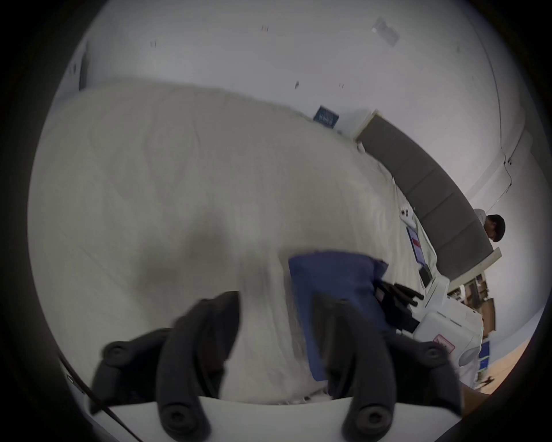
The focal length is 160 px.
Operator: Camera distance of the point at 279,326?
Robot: It's 17.0 cm away.
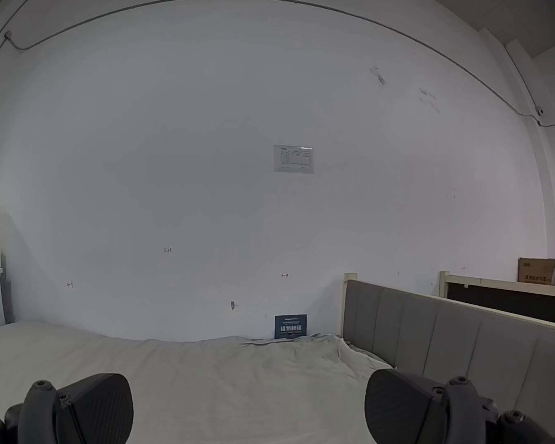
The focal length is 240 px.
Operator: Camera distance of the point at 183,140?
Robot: It's 120.5 cm away.
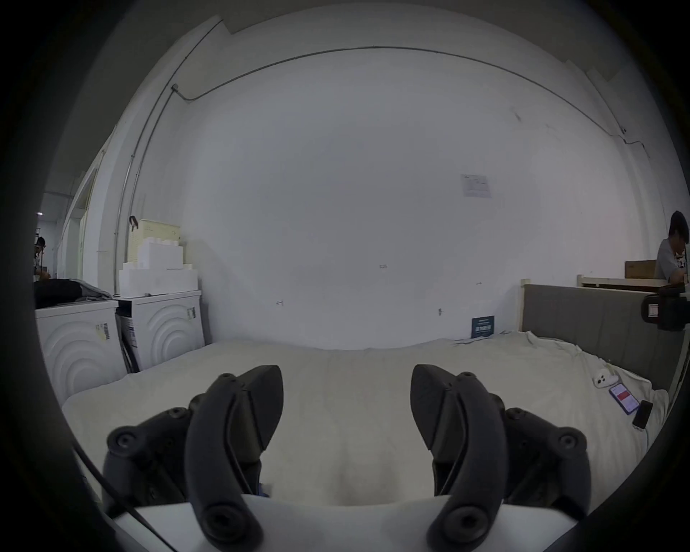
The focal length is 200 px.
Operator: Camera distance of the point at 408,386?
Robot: It's 64.4 cm away.
